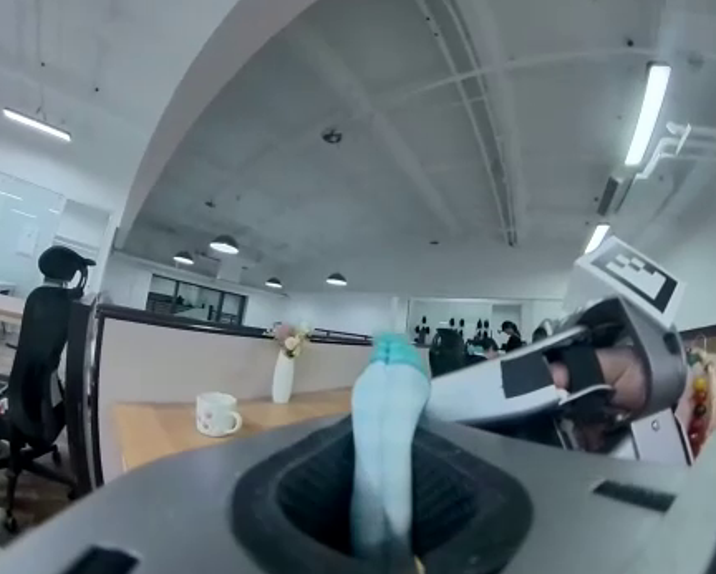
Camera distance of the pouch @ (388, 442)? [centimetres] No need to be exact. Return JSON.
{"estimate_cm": 8}
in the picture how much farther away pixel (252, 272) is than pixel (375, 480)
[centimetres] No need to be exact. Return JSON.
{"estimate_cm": 573}
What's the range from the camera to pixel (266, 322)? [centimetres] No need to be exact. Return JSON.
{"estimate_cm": 571}
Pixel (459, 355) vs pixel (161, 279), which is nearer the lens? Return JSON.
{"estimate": "pixel (459, 355)"}
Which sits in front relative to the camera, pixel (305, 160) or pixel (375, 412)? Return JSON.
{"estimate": "pixel (375, 412)"}
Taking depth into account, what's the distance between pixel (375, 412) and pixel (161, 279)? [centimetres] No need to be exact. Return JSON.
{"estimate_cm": 683}
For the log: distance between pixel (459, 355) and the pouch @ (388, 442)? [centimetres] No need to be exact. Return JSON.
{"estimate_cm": 151}
